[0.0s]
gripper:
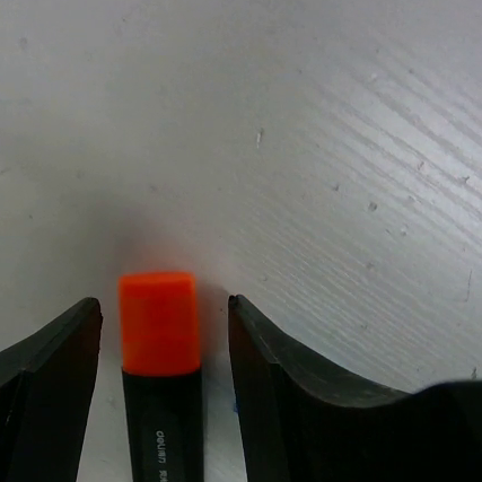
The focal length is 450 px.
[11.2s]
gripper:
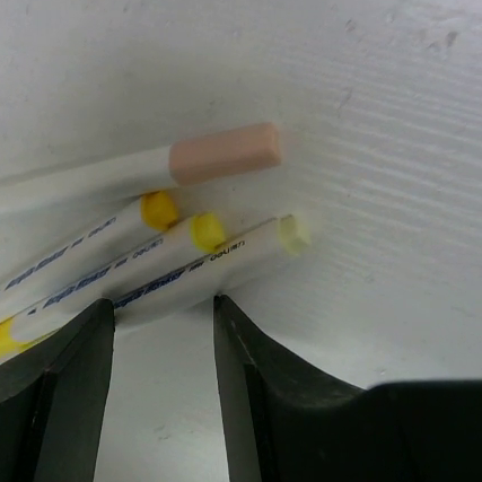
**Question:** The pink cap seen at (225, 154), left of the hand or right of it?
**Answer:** Right

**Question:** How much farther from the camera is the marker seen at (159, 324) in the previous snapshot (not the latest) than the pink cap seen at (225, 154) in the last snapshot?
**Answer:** 2.4 centimeters

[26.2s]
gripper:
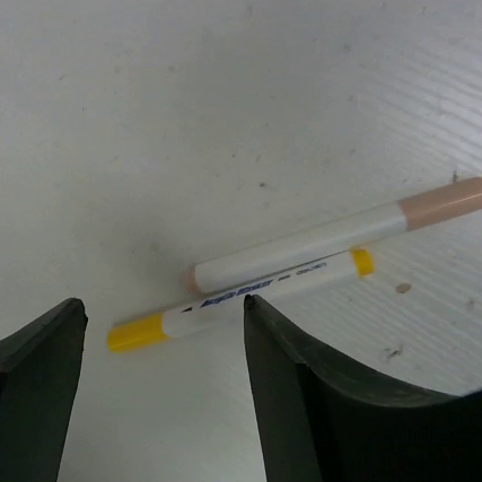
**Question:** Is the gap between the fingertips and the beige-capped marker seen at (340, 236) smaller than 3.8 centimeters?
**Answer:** No

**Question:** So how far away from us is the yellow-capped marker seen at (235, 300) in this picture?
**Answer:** Roughly 19.4 centimeters

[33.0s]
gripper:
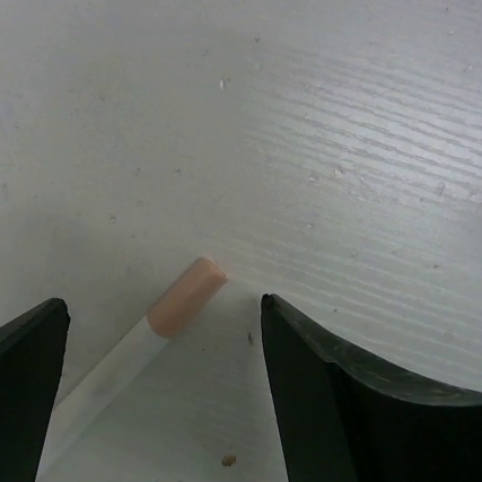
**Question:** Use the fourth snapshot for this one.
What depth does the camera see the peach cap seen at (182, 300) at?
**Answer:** Roughly 16.0 centimeters

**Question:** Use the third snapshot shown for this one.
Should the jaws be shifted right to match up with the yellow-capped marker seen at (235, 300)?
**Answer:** Yes

